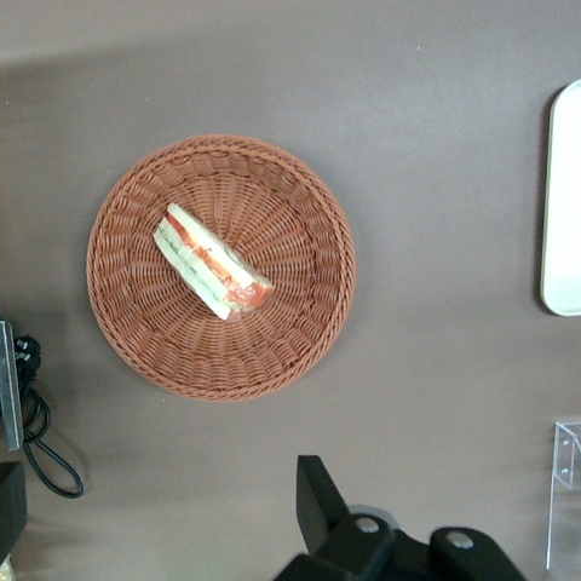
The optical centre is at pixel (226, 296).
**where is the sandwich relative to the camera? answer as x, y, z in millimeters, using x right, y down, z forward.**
(-16, -32, 468)

